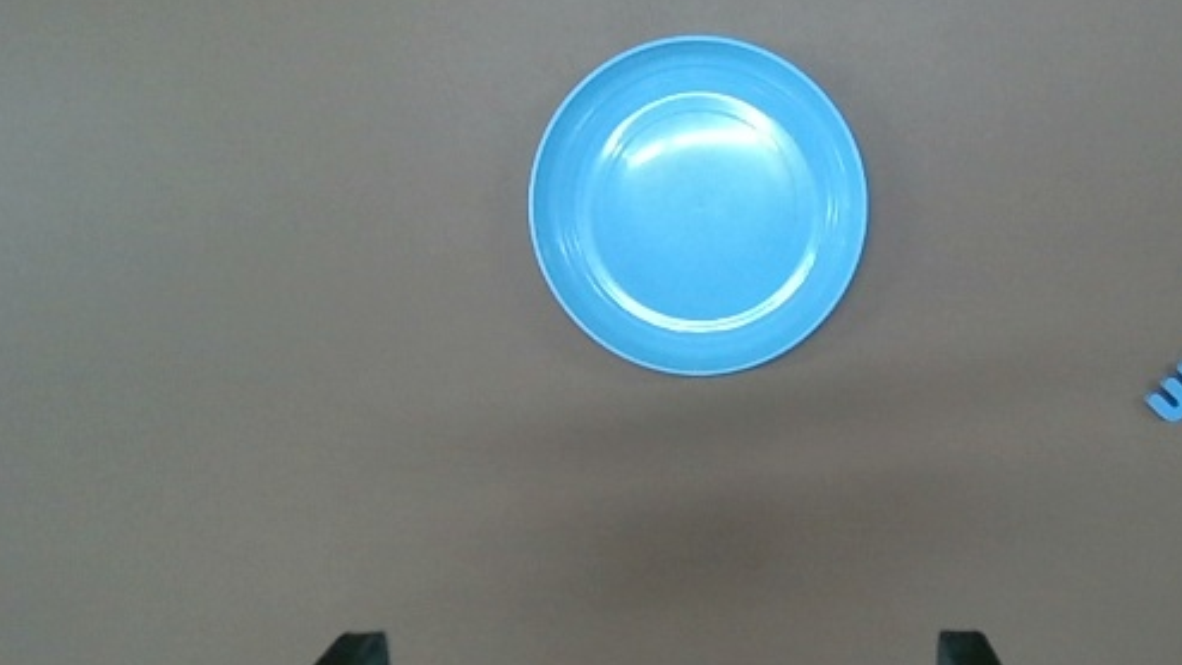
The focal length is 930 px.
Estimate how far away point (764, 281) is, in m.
0.56
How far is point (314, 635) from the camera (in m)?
0.60
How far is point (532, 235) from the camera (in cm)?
54.1
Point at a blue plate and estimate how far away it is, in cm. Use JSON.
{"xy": [699, 182], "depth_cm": 55.6}
